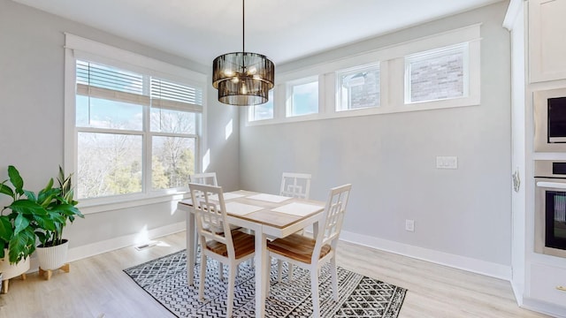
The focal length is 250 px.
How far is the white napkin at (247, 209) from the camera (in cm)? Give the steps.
Edge pixels: (225, 203), (261, 209)
Actual size ≈ 31.3 cm
Size in the image = sqrt((261 - 225)^2 + (209 - 203)^2) = 36 px
Distance = focal length * actual size / size in the image = 250 * 31.3 / 36 = 217.4 cm
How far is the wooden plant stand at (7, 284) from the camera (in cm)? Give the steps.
Edge pixels: (0, 293), (26, 274)
Actual size ≈ 27.7 cm
Size in the image = sqrt((26 - 0)^2 + (293 - 274)^2) = 32 px
Distance = focal length * actual size / size in the image = 250 * 27.7 / 32 = 216.4 cm
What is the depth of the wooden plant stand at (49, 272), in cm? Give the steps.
Edge pixels: (38, 274), (69, 270)
Actual size ≈ 30.8 cm
Size in the image = sqrt((69 - 38)^2 + (274 - 270)^2) = 31 px
Distance = focal length * actual size / size in the image = 250 * 30.8 / 31 = 248.4 cm
